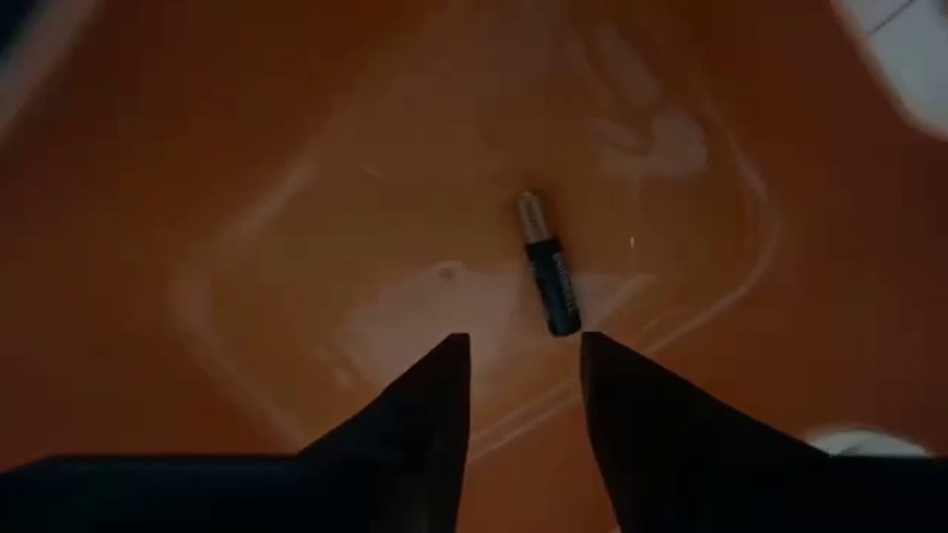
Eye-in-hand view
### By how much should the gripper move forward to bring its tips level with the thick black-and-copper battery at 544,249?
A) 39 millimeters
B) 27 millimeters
A

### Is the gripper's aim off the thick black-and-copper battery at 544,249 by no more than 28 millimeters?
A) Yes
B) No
A

